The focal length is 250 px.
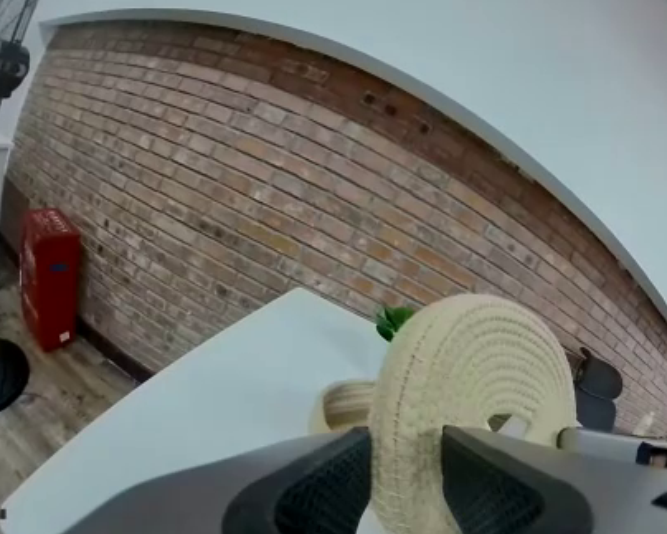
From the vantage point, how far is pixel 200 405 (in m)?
0.281

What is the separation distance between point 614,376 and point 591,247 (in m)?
0.558

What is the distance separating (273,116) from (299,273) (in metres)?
0.520

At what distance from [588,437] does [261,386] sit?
0.403 metres

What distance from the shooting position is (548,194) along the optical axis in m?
0.653

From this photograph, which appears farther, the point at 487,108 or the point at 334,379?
the point at 487,108

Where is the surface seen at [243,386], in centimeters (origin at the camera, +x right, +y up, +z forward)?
(-13.8, -16.7, 34.4)

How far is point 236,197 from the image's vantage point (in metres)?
0.843

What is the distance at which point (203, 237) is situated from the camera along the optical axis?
0.880 metres

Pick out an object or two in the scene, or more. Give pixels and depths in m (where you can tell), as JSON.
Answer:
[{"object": "box", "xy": [344, 405], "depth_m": 0.307}, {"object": "lid", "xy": [474, 399]}]

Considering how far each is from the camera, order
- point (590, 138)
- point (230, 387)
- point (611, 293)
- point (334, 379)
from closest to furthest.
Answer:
point (230, 387)
point (334, 379)
point (590, 138)
point (611, 293)

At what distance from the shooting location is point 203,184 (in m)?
0.858

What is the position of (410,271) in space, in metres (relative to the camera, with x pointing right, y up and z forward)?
(0.243, -0.013, 0.775)

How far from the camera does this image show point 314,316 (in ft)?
2.199

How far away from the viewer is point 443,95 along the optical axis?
0.579 metres

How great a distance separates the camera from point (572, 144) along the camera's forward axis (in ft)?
1.678

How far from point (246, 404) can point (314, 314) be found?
37.4 centimetres

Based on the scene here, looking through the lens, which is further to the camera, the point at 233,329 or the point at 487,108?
the point at 487,108
